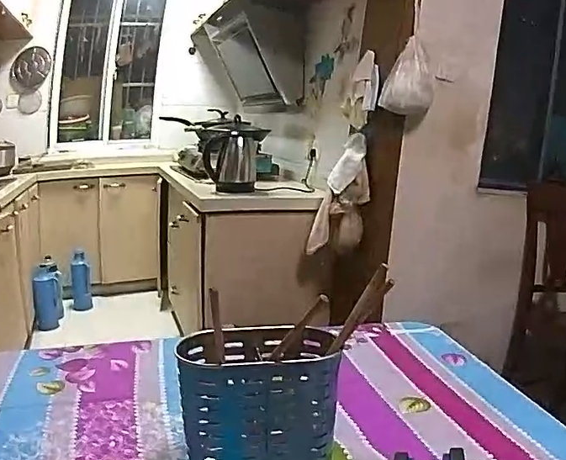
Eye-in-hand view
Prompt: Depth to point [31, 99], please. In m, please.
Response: I'd estimate 3.14 meters.

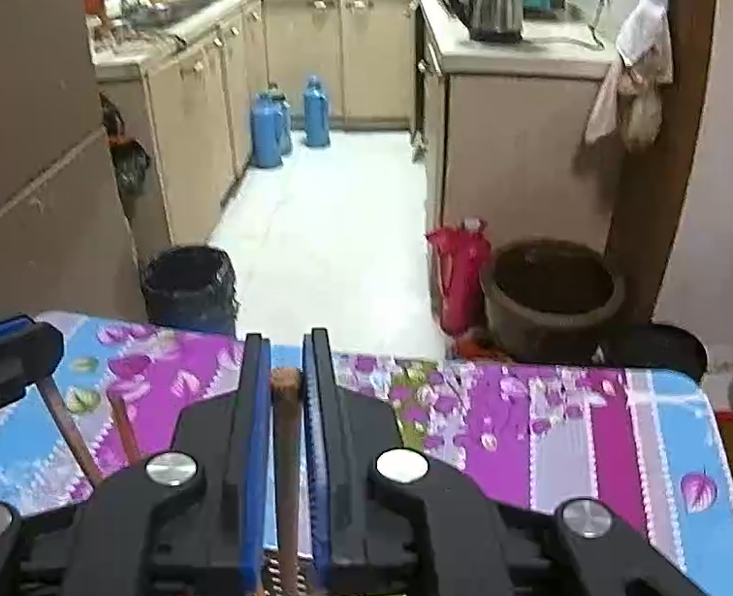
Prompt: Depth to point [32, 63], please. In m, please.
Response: I'd estimate 0.85 meters.

